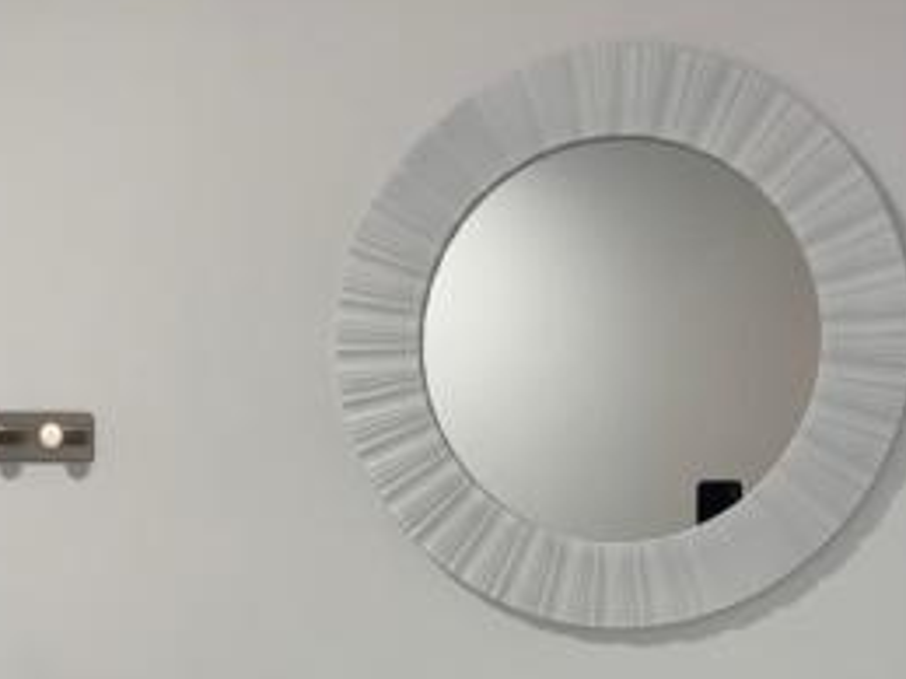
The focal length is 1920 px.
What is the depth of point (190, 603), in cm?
173.4
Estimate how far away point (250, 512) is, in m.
1.73
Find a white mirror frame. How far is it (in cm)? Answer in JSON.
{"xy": [820, 435], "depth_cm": 163.9}
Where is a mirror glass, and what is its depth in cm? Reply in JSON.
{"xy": [620, 337], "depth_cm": 167.1}
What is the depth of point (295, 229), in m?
1.72
